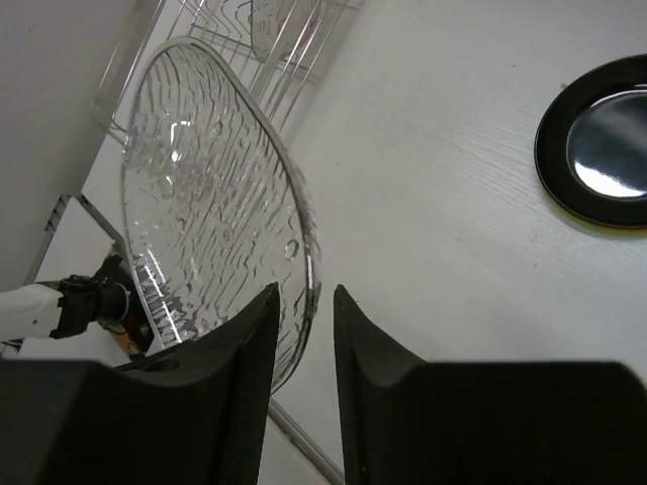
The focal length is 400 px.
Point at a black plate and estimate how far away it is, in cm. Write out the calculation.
Pixel: (591, 133)
Endpoints: (590, 72), (590, 220)
Size in pixels = 220 - 72 = 148 px
Actual size: about 13.3 cm
Distance = focal length * actual size / size in pixels = 400 * 13.3 / 148 = 35.9 cm
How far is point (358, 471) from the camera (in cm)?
7.7
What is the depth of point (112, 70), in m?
0.769
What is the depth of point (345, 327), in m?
0.100
